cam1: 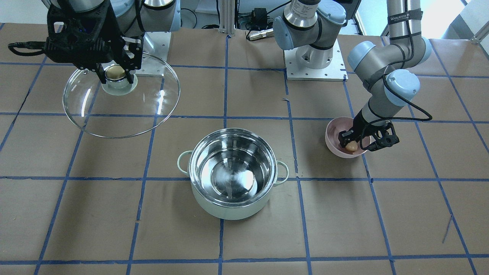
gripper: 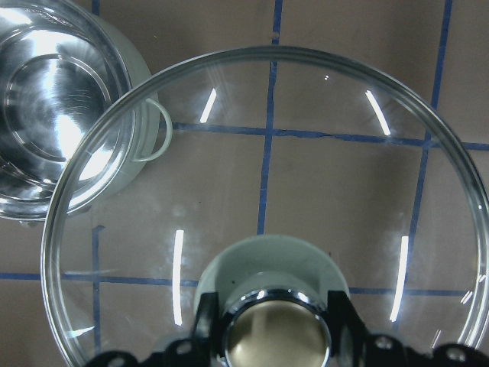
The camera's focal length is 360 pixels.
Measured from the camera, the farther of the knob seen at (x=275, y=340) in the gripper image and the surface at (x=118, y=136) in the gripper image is the surface at (x=118, y=136) in the gripper image.
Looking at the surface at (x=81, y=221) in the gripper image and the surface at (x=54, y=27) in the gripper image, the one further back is the surface at (x=81, y=221) in the gripper image.
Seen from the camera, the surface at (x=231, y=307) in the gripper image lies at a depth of 138 millimeters.
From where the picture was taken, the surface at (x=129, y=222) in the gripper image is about 503 millimeters away.
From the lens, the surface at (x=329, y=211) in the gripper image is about 537 millimeters away.
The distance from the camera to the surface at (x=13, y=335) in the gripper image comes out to 548 millimeters.
